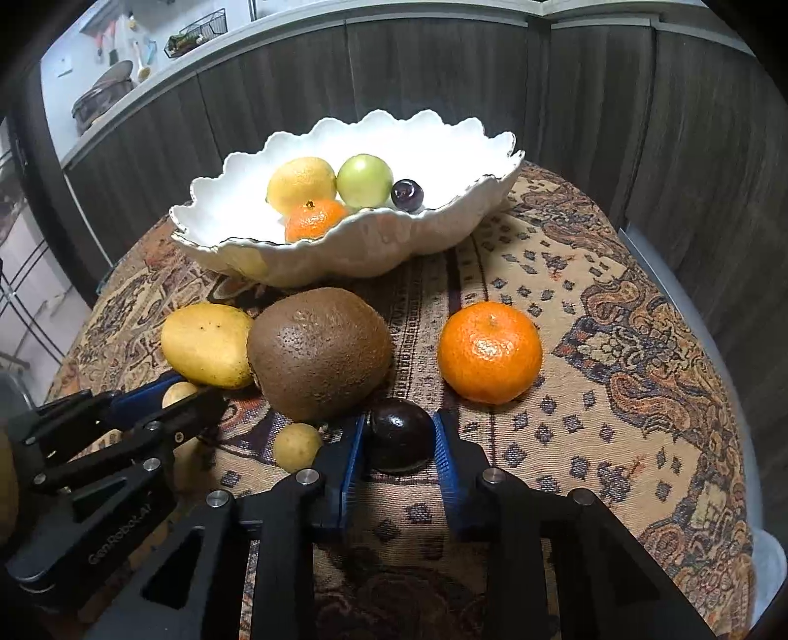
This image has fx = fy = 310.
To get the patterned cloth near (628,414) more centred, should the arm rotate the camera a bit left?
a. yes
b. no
b.
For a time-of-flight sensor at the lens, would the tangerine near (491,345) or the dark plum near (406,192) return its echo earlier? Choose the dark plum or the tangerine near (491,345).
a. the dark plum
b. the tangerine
b.
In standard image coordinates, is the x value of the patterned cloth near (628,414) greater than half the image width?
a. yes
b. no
a.
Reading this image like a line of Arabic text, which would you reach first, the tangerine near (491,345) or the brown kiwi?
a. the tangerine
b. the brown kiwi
a.
